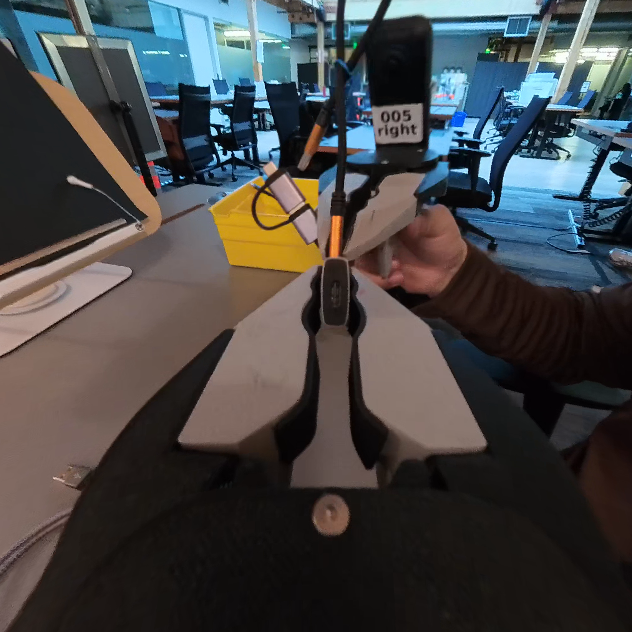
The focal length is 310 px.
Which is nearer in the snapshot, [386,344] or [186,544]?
[186,544]

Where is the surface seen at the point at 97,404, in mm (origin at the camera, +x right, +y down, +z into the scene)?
(-214, 85, 327)

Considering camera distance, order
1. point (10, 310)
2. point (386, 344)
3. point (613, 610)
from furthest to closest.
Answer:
point (10, 310), point (386, 344), point (613, 610)

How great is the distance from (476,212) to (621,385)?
3.046 meters

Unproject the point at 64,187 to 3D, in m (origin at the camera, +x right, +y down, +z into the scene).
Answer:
(-0.316, -0.166, 0.405)

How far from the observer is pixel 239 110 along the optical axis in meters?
3.492

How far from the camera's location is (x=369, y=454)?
0.254 ft

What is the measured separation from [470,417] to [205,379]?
0.064 m

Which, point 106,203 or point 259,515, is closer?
point 259,515

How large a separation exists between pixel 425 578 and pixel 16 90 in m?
0.604

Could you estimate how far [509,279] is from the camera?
0.330 metres

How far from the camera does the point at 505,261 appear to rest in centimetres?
210.5

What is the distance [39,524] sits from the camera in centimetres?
24.6

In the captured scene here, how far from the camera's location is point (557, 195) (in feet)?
10.521

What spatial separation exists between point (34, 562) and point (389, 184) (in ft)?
1.123

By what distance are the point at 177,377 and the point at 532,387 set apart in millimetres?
467

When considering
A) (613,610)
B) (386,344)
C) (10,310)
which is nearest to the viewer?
(613,610)

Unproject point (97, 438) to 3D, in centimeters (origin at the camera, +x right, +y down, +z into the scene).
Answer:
(-19.3, 10.7, 29.7)

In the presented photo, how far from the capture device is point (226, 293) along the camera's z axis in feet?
1.572

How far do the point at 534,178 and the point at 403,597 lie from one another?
17.130ft

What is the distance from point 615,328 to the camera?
12.72 inches

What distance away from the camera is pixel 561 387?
39.7cm
